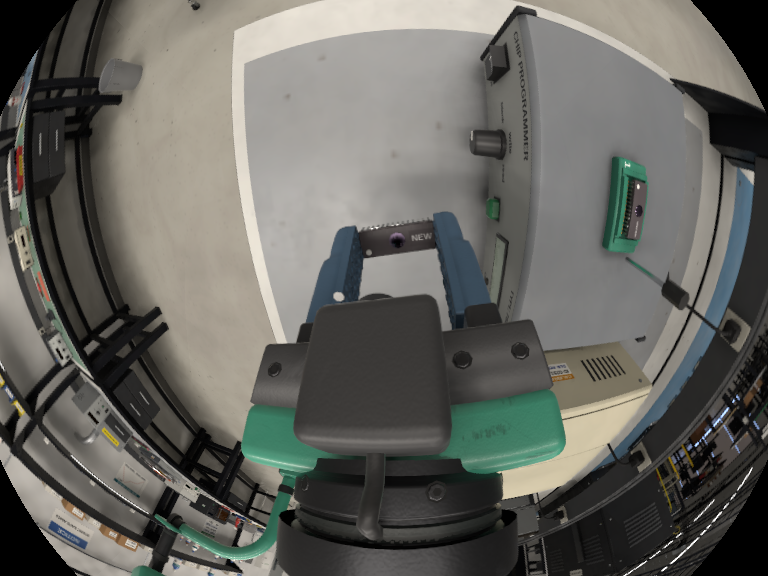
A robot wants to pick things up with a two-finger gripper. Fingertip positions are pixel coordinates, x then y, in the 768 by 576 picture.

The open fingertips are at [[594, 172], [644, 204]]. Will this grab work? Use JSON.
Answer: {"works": true}

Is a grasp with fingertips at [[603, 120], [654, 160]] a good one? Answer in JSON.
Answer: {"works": false, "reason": "misses"}

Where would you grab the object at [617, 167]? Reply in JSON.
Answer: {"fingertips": [[592, 198], [652, 179]]}

